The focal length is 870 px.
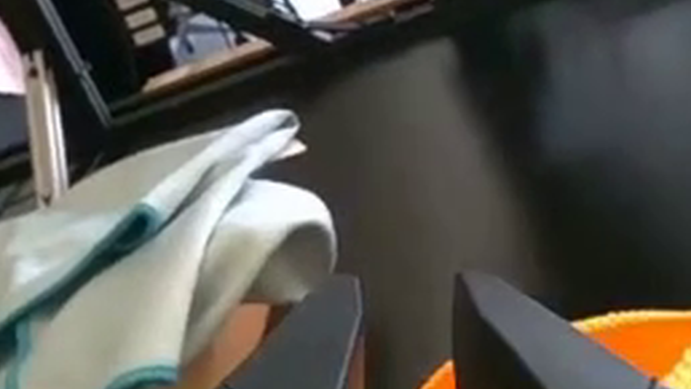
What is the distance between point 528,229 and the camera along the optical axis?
428 millimetres

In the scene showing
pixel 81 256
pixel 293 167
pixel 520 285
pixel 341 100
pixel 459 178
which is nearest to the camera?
pixel 81 256

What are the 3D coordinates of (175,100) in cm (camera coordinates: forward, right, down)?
(79.3, -15.4, -8.6)

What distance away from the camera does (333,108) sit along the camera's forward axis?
2.229 ft

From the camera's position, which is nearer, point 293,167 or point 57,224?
point 57,224

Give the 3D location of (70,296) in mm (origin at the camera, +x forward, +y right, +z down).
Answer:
(327, -103, 38)

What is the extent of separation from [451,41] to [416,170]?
0.698 feet

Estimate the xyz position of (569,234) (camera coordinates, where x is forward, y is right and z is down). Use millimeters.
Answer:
(410, 105, 19)

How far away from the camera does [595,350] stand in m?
0.083

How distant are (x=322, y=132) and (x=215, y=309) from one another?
0.354m

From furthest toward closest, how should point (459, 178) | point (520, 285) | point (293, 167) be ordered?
point (293, 167) > point (459, 178) > point (520, 285)

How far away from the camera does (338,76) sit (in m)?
0.739

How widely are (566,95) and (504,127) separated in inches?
1.75

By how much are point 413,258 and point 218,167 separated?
0.126 metres

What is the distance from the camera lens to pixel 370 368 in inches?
15.00

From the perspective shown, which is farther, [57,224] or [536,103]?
[536,103]

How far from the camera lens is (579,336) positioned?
0.285ft

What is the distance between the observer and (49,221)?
0.434 metres

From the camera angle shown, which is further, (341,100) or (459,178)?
(341,100)

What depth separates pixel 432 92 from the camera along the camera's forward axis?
62.9cm

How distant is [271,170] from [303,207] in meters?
0.288

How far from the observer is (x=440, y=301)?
0.406m

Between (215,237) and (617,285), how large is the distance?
172mm
